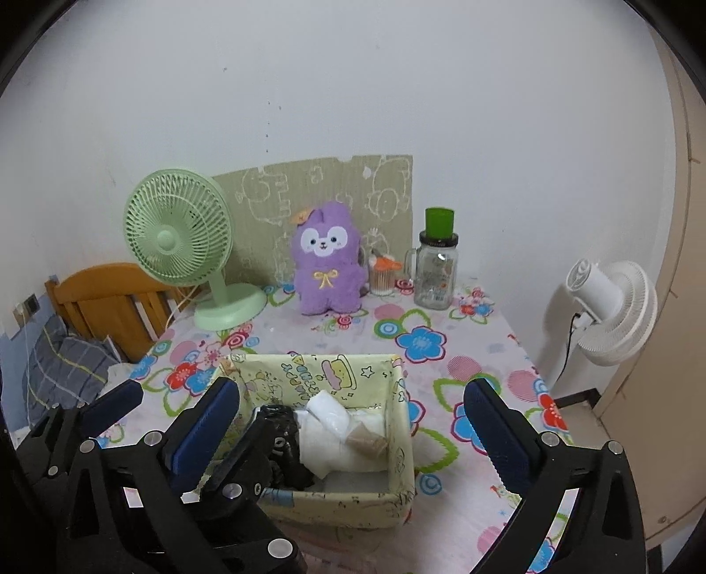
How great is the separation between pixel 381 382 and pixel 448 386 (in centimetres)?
12.2

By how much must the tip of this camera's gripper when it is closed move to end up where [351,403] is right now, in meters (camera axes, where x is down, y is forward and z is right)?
(0.079, 0.167, 0.000)

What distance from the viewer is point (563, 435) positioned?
23.6 centimetres

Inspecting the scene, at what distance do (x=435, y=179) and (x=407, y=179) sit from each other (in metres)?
0.060

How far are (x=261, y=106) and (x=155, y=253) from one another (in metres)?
0.360

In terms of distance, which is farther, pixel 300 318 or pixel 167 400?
pixel 300 318

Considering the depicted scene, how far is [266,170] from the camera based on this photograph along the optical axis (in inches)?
20.14

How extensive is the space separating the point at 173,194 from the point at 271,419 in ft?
1.146

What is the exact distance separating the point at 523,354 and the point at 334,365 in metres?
0.316

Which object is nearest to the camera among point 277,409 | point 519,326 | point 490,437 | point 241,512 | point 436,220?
point 241,512

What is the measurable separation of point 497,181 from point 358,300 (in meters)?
0.408

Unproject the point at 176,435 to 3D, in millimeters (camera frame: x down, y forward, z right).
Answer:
(43, 67, -56)

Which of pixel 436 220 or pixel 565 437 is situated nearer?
pixel 565 437

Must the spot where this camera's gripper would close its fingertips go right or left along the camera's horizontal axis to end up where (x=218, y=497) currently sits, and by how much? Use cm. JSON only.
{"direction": "left", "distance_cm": 4.5}

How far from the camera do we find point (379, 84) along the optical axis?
0.410 m

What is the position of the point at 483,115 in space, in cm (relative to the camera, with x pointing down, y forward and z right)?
(-39.5, 42.6, 28.2)

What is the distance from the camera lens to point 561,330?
0.700m

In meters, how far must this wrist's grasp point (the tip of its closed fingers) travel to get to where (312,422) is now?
0.157

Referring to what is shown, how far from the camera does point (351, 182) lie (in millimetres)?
525

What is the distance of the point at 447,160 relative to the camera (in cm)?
48.9

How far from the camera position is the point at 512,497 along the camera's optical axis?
0.626 ft

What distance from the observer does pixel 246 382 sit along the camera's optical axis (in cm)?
29.6

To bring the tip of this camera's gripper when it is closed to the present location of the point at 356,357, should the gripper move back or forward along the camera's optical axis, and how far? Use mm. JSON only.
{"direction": "forward", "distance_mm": 141}

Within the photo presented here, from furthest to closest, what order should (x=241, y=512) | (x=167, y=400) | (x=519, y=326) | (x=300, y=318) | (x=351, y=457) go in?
(x=519, y=326) → (x=300, y=318) → (x=167, y=400) → (x=351, y=457) → (x=241, y=512)

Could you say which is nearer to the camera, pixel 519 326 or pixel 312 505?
pixel 312 505

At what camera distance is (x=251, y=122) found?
45.3 cm

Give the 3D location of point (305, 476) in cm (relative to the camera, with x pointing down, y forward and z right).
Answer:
(17.1, 22.6, -4.5)
